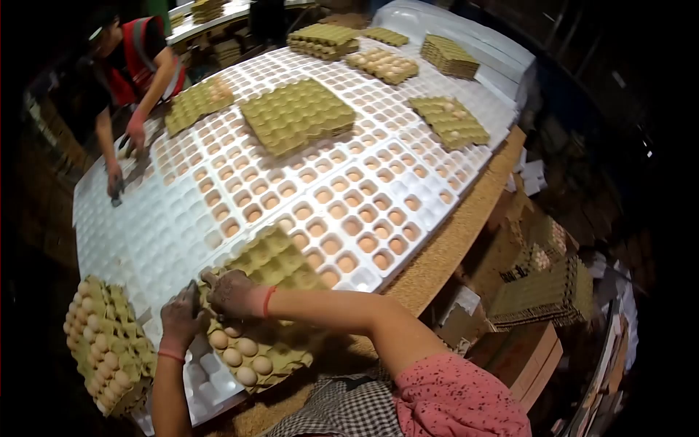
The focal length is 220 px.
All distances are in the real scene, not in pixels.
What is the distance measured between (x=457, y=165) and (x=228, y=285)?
76.1 centimetres

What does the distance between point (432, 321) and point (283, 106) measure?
4.518 feet

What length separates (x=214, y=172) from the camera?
0.580 meters

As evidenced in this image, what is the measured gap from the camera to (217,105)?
684 mm

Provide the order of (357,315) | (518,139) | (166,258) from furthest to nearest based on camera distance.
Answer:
(518,139) → (166,258) → (357,315)

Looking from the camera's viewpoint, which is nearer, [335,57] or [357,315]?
[357,315]

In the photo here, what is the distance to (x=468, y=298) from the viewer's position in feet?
3.924

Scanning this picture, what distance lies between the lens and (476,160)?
713 mm

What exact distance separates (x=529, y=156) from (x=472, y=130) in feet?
5.373

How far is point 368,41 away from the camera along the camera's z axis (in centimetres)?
113.3

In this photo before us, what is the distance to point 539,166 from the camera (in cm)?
151.9

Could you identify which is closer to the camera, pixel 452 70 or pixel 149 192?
pixel 149 192

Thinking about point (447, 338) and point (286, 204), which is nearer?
point (286, 204)

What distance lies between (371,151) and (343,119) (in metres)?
0.134

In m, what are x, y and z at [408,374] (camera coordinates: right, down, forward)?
(0.075, 0.174, 0.189)

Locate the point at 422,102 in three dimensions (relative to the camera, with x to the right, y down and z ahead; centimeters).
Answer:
(33.0, -45.1, 77.3)

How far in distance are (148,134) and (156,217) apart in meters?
0.445

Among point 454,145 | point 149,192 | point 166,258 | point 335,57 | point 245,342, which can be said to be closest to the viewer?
point 245,342

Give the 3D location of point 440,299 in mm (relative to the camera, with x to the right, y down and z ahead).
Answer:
(632, 528, 1232)

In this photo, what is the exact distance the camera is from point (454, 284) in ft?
4.104

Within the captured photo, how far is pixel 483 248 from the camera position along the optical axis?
149.7 cm

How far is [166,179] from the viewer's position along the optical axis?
55.4 cm

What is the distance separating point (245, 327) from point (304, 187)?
0.377 m
